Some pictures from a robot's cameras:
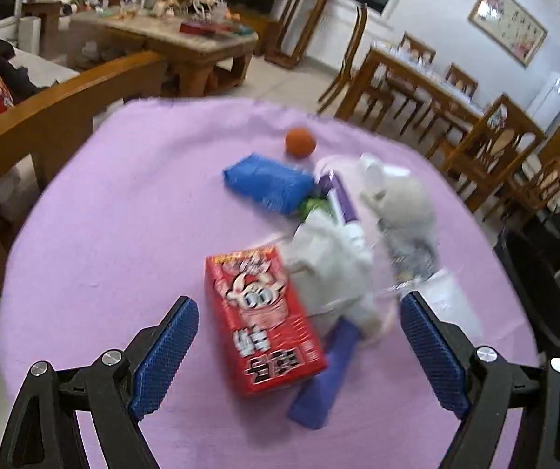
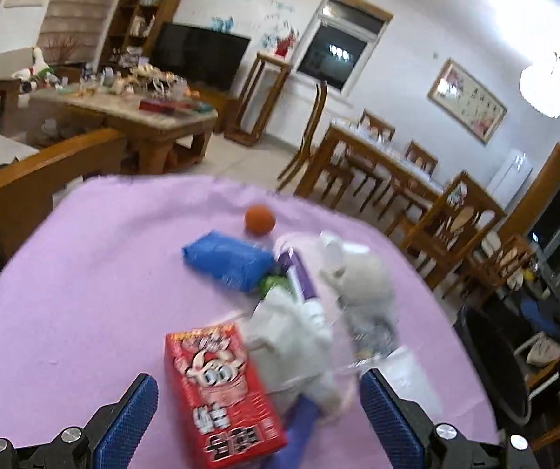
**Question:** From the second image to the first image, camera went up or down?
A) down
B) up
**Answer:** A) down

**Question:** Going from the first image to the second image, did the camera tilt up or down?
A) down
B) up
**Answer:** B) up

